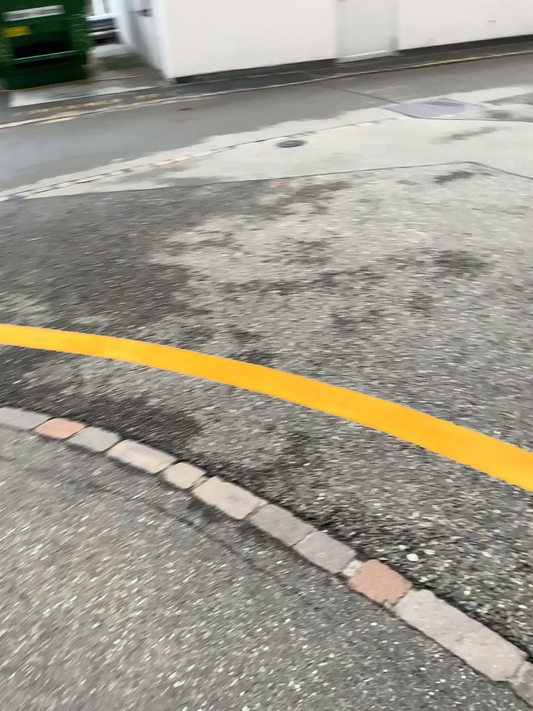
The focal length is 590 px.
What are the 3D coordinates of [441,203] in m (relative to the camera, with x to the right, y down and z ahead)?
(1.17, -0.96, 3.90)

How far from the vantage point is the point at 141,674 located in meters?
1.30

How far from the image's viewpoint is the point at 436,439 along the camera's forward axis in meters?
1.89

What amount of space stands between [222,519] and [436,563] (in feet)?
1.93

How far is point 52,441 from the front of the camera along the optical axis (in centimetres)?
206

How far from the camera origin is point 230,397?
2.24 metres

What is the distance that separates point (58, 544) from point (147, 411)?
648mm

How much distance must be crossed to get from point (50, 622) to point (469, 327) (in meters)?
1.90

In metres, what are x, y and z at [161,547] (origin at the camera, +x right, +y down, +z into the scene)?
(-0.28, 0.54, 1.60)

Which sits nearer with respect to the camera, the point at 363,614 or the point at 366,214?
the point at 363,614

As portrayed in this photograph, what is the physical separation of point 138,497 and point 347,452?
0.67 meters

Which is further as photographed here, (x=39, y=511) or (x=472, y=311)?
(x=472, y=311)

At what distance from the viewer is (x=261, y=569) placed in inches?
59.3

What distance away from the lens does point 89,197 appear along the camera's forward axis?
16.1ft

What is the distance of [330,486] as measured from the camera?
1.77 m

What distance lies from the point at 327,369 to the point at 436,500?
762 mm

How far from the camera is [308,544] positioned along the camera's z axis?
5.14 ft

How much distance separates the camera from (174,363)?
2.46 meters

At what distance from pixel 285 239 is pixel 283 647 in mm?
2647

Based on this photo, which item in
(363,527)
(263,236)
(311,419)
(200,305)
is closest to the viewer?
(363,527)

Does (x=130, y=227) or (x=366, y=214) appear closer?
(x=366, y=214)

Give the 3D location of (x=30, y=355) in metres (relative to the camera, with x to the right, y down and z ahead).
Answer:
(-1.06, 0.03, 2.66)

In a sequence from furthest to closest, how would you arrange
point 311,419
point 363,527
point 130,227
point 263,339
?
point 130,227 → point 263,339 → point 311,419 → point 363,527
